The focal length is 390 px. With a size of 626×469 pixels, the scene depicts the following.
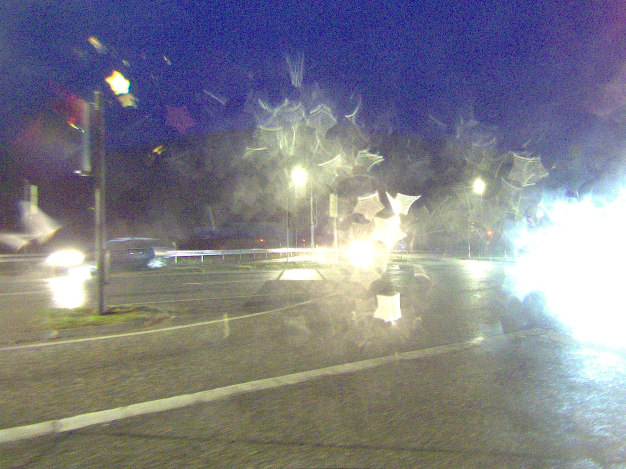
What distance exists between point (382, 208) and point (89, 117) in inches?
812

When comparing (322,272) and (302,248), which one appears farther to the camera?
(302,248)

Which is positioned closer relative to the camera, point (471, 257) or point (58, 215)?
point (58, 215)

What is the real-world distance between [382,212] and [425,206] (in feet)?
9.42

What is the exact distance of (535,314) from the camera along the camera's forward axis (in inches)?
286

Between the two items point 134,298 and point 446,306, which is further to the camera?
point 134,298

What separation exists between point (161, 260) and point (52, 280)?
6.14 meters

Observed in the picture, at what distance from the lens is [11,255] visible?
16.2m

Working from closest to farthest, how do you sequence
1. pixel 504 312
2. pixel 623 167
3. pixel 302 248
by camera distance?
pixel 504 312
pixel 623 167
pixel 302 248

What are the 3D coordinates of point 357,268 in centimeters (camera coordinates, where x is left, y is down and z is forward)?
(-183, 135, 1576)

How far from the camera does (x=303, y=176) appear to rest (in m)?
20.1

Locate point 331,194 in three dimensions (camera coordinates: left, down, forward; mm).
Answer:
(-972, -1957, 19360)

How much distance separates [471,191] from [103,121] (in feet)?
107

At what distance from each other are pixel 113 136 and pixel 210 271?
7392 millimetres

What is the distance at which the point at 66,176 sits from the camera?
6596 mm

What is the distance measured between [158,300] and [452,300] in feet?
20.7

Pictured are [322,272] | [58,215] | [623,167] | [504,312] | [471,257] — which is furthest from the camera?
[471,257]

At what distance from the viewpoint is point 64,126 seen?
21.1 ft

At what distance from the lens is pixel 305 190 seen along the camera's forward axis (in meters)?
20.1

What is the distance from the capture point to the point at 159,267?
15.0 m

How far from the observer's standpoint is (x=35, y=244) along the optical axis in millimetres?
18911

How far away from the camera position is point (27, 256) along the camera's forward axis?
54.5 feet

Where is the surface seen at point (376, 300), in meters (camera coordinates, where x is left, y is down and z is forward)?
(-1.40, 1.39, 8.35)
